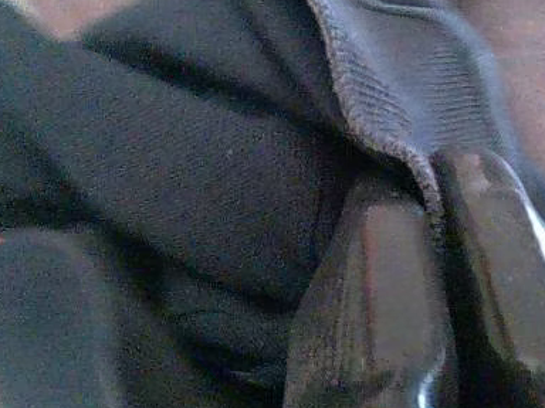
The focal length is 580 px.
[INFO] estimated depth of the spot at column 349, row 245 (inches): 2.4
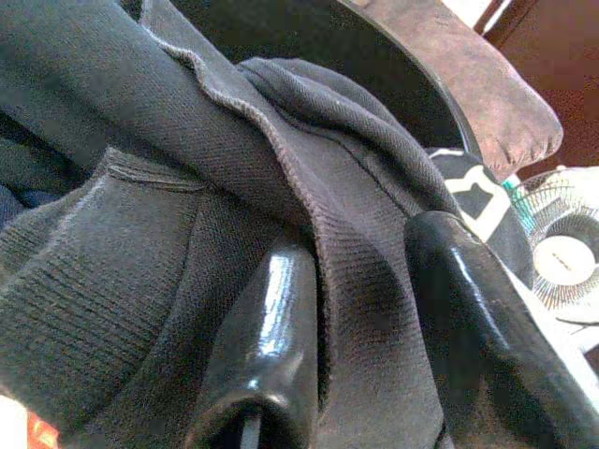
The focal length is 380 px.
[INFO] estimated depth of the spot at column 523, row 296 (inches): 2.4
